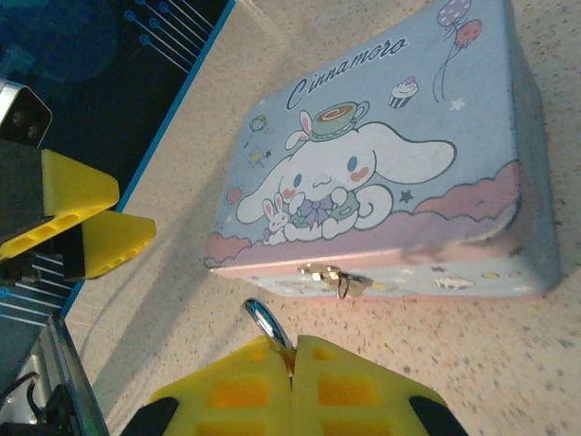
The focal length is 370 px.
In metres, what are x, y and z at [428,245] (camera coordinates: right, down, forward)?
(0.048, 0.009, 0.129)

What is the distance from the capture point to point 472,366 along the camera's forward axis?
17.1 centimetres

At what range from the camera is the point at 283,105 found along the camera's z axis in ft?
0.785

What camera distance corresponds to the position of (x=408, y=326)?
199 millimetres

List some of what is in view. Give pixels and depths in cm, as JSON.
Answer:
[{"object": "latch", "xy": [337, 279], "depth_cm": 17.8}, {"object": "key", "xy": [263, 321], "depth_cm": 8.9}]

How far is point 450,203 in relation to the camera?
0.130 meters

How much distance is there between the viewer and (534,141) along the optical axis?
0.154 m

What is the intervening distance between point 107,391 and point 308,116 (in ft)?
1.217

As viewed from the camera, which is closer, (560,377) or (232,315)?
(560,377)

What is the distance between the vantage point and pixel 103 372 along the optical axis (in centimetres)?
42.2

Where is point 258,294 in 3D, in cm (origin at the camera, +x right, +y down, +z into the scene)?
(-2.6, 6.1, 29.4)

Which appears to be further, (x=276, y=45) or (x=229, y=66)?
(x=229, y=66)

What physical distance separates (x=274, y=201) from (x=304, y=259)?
4.7cm

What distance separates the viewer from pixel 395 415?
0.191 feet

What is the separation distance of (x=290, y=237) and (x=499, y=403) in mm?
116

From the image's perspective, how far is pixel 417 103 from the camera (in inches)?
6.29

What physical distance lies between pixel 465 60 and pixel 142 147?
671 mm

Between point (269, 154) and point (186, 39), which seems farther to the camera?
point (186, 39)
